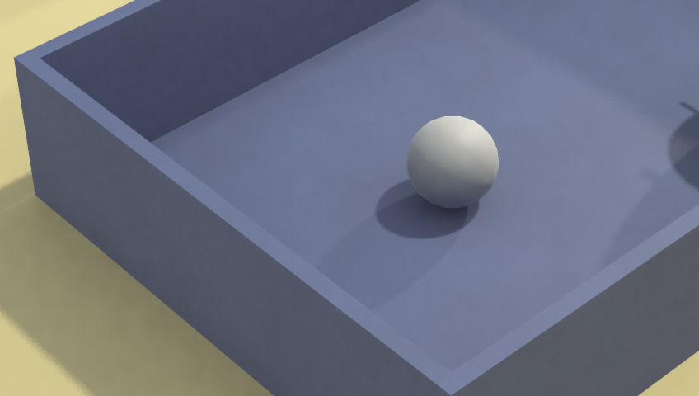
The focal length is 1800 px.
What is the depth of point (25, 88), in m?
0.753
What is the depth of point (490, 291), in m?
0.743
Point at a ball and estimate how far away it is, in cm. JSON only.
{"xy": [452, 162], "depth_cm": 75.6}
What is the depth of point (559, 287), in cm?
74.4
